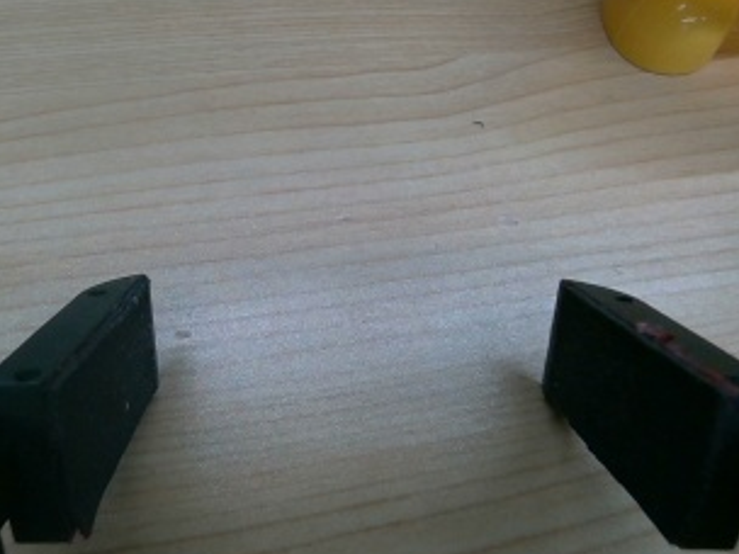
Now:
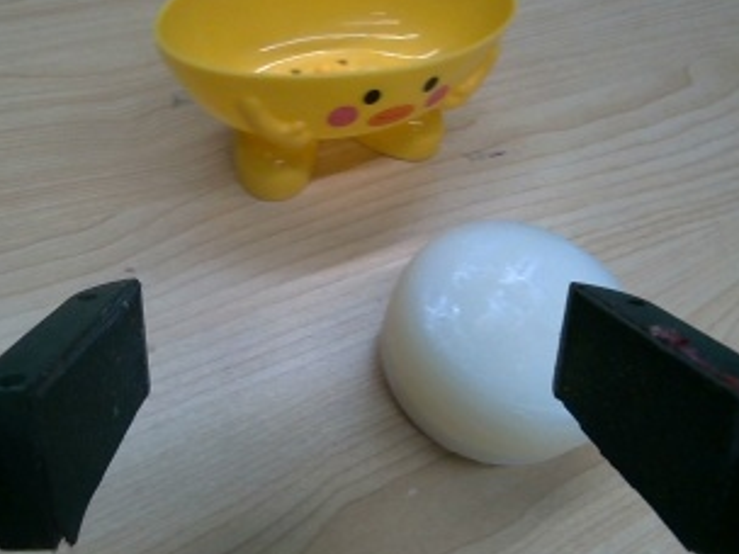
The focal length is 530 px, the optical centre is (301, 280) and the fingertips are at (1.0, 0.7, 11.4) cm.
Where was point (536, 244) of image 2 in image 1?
out of view
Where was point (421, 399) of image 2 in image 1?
out of view
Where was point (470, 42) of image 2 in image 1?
out of view
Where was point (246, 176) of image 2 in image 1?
[631, 37]
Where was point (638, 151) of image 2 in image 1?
out of view
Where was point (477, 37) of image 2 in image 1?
out of view
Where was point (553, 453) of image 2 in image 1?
out of view
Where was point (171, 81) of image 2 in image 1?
out of view
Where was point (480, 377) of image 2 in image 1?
out of view
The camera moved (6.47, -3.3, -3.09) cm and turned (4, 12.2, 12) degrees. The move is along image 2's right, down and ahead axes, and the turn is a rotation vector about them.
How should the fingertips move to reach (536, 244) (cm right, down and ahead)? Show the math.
Match in image 1: out of view, so can't triangulate
Depth by eye ~ 14.7 cm
Right of the camera = (x - centre x) * depth / focal length = (536 - 301) * 14.7 / 530 = 6.5 cm
Down from the camera = (y - centre y) * depth / focal length = (244 - 280) * 14.7 / 530 = -1.0 cm
Offset = (right, down, depth) - fingertips = (6.5, -1.0, 14.7) - (1.0, 0.7, 11.4) = (5.5, -1.7, 3.3) cm
Is that point where the fingertips would close? no
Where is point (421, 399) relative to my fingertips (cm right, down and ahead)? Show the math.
Match in image 1: out of view, so can't triangulate
Depth by eye ~ 13.5 cm
Right of the camera = (x - centre x) * depth / focal length = (421 - 301) * 13.5 / 530 = 3.1 cm
Down from the camera = (y - centre y) * depth / focal length = (399 - 280) * 13.5 / 530 = 3.0 cm
Offset = (right, down, depth) - fingertips = (3.1, 3.0, 13.5) - (1.0, 0.7, 11.4) = (2.1, 2.3, 2.1) cm
Is that point where the fingertips would close? no
